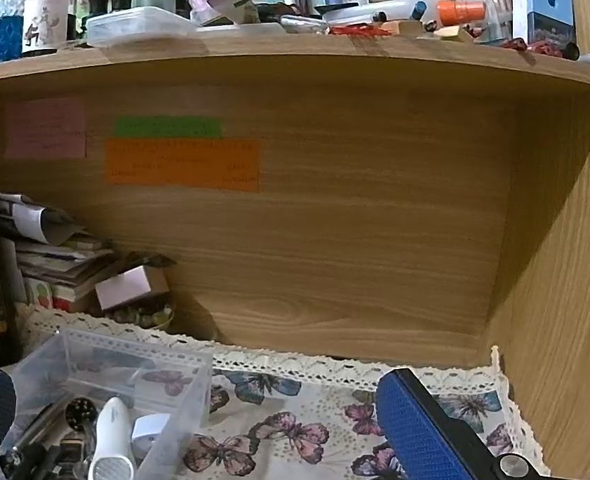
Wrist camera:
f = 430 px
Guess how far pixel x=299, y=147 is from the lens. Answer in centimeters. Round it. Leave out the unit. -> 51
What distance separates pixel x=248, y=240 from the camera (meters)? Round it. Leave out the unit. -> 0.54
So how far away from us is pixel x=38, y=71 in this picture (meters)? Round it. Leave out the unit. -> 0.29
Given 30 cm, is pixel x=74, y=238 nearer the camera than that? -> No
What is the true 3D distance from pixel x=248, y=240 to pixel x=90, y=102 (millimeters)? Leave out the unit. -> 281
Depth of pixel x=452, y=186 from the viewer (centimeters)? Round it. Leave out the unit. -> 50
